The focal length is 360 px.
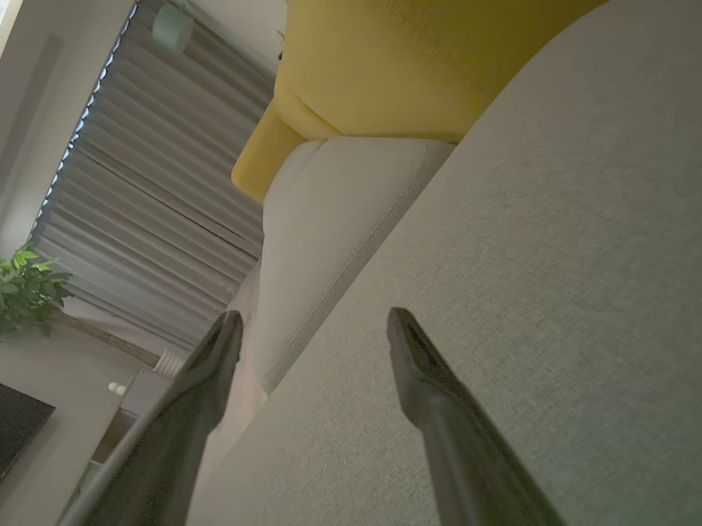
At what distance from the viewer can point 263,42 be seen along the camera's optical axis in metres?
2.396

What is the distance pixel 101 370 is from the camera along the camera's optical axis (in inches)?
110.23

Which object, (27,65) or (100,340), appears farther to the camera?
(100,340)

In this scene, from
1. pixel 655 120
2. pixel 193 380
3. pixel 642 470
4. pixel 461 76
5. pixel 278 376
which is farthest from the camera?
pixel 278 376

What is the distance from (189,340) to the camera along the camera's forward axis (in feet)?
12.271

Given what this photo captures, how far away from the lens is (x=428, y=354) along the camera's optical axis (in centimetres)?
8.7

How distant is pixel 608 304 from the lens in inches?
7.00

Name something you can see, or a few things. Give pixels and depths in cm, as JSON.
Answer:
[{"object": "potted plant", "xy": [17, 292], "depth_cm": 248.7}]

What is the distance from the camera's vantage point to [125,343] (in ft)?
9.843

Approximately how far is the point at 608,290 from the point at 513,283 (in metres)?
0.052

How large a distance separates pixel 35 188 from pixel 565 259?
13.393ft

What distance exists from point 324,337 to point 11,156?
365.9cm

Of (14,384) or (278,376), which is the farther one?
(14,384)

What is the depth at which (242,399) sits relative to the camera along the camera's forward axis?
1691 mm

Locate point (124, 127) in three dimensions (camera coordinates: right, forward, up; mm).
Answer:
(-2011, 3094, 1214)

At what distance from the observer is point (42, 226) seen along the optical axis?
314.9 centimetres

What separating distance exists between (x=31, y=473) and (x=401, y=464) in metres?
2.841

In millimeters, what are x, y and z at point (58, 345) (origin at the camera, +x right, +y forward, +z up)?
(-2466, 2733, -694)
